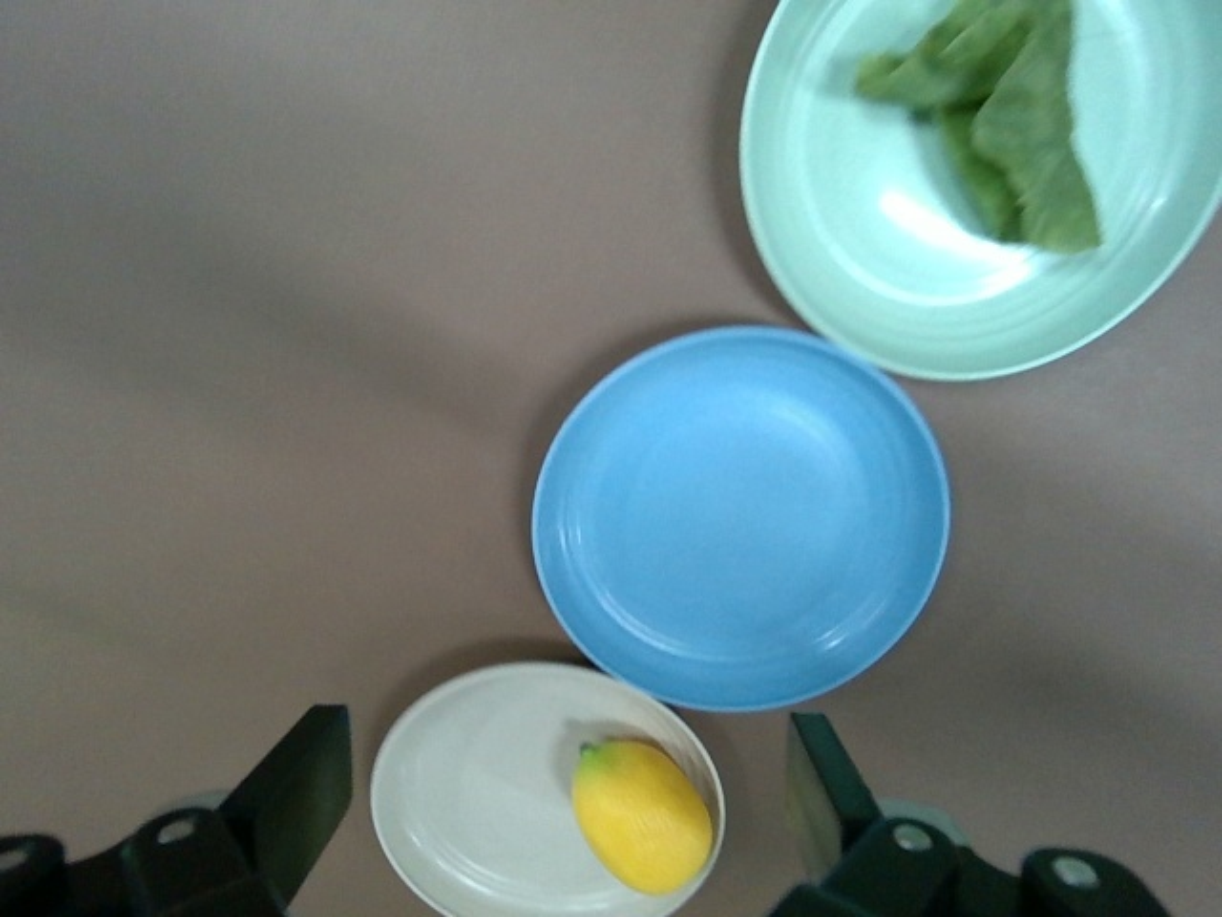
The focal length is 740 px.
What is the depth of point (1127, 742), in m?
0.412
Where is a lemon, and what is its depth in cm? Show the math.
Position in the image: (642, 816)
Edge pixels: (593, 743), (685, 881)
Size in pixels = sqrt((685 - 593)^2 + (881 - 743)^2) = 166 px
Physical size ≈ 8.5 cm
Distance = focal length * physical size / size in pixels = 740 * 8.5 / 166 = 37.9 cm
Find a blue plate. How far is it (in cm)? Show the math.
Position in the image: (745, 495)
Edge pixels: (533, 518), (948, 518)
Size in pixels = 948 - 533 = 415 px
Physical size ≈ 19.5 cm
Distance = focal length * physical size / size in pixels = 740 * 19.5 / 415 = 34.8 cm
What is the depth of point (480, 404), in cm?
36.1
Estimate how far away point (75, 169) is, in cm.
33.2
